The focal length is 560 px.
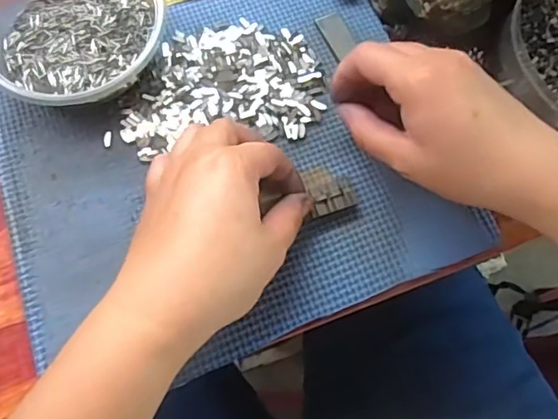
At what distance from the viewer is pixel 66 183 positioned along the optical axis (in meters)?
0.344

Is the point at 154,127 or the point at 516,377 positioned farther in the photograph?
the point at 516,377

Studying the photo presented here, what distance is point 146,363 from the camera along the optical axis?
234mm

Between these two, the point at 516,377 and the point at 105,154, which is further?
the point at 516,377

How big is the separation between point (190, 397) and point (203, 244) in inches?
9.82

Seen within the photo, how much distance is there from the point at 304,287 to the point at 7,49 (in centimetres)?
23.9

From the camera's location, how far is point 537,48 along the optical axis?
37.7cm

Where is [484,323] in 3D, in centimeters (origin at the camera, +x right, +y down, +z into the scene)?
(16.0, 8.7, 47.1)

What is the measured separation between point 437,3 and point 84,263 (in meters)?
0.259

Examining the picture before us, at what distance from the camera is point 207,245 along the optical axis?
0.251m

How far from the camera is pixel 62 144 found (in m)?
0.350

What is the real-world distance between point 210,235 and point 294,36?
186 mm

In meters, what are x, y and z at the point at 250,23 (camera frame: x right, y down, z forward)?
(-0.020, -0.130, 0.378)

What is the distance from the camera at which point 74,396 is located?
0.229 metres

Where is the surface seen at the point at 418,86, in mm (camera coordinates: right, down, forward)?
(70, -62, 281)

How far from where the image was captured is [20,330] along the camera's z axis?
32.8 cm

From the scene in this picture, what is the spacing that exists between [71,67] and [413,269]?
0.796ft

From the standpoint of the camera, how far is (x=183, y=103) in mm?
354

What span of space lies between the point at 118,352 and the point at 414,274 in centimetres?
18.3

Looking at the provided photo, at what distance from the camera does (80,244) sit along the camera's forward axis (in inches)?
13.32
